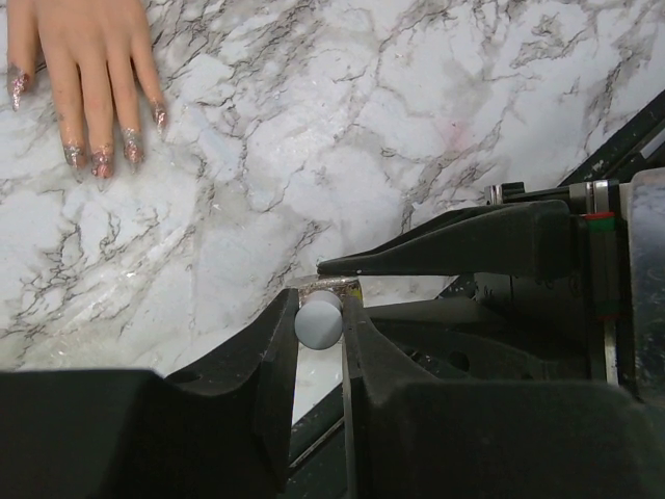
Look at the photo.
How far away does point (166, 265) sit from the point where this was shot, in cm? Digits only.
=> 30.9
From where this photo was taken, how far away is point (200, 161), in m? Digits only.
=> 0.314
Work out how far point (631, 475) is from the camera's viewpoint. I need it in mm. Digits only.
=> 30
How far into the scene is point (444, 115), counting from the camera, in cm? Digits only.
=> 35.7
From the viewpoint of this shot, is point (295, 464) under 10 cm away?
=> Yes
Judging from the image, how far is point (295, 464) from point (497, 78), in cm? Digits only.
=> 38.7
